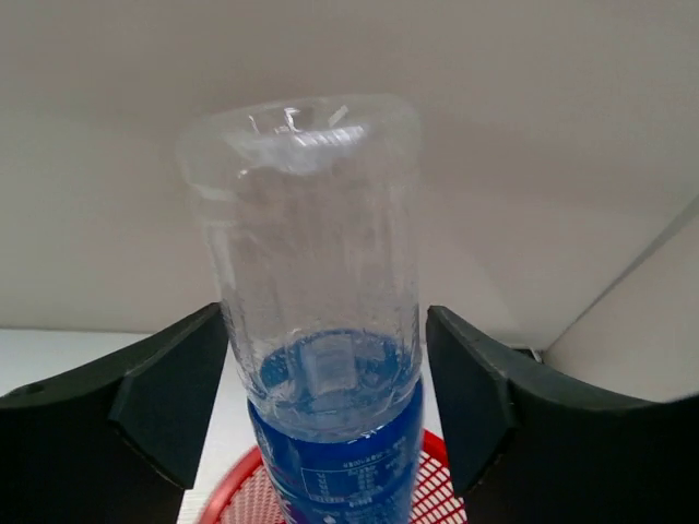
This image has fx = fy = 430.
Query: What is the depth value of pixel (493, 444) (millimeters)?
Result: 83 millimeters
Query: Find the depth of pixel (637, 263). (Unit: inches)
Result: 24.4 inches
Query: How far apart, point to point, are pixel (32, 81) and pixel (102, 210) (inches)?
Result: 5.4 inches
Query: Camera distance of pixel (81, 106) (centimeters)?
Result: 35.1 centimeters
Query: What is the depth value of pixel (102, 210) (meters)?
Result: 0.437 meters
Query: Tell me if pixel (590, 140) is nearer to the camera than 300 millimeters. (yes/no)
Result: No
